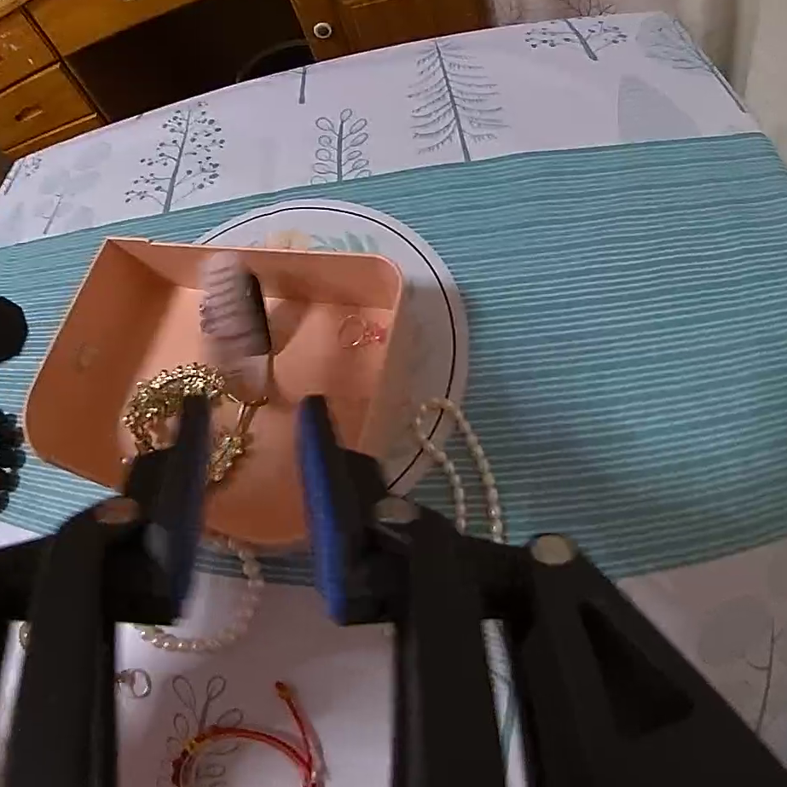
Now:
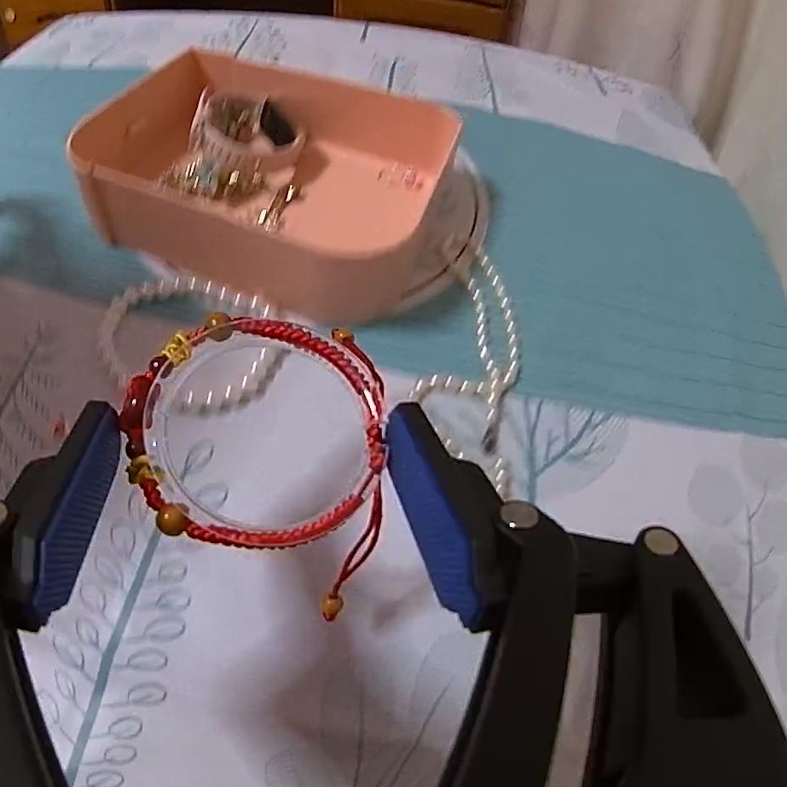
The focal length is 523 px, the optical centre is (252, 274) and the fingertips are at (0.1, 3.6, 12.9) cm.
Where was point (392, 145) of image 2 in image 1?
[345, 294]
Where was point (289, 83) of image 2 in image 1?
[214, 258]
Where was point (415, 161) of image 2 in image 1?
[371, 307]
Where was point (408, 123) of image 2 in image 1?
[352, 273]
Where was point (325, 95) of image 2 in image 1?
[254, 264]
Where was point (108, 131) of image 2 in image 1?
[59, 383]
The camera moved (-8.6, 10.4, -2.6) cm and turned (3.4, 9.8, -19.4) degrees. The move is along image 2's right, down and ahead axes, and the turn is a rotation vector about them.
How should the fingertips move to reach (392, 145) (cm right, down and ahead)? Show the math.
Same point in image 1: (345, 294)
Lens distortion: small
Corrected for the turn = (345, 294) rotated by (-3.4, -9.8, 19.4) degrees = (240, 339)
Parallax in y = 339 - 145 = 194 px
Pixels from centre = 339 - 274 = 65 px
Depth = (focal length * move down - pixels from centre * move ahead) / parallax = (523 * 10.4 - 65 * (-2.6)) / 194 = (5439.2 - (-169)) / 194 = 5608.2 / 194 = 28.9 cm
Right of the camera ~ 8.1 cm
Down from the camera ~ -7.5 cm
Offset = (right, down, depth) - fingertips = (8.1, -7.5, 28.9) - (0.1, 3.6, 12.9) = (8.0, -11.1, 16.0) cm
Between the fingers? no
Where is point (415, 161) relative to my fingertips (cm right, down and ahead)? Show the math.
Same point in image 1: (371, 307)
Lens distortion: small
Corrected for the turn = (371, 307) rotated by (-3.4, -9.8, 19.4) degrees = (259, 359)
Parallax in y = 359 - 161 = 198 px
Pixels from centre = 359 - 274 = 85 px
Depth = (focal length * move down - pixels from centre * move ahead) / parallax = (523 * 10.4 - 85 * (-2.6)) / 198 = (5439.2 - (-221)) / 198 = 5660.2 / 198 = 28.6 cm
Right of the camera ~ 9.4 cm
Down from the camera ~ -6.5 cm
Offset = (right, down, depth) - fingertips = (9.4, -6.5, 28.6) - (0.1, 3.6, 12.9) = (9.3, -10.1, 15.7) cm
Between the fingers? no
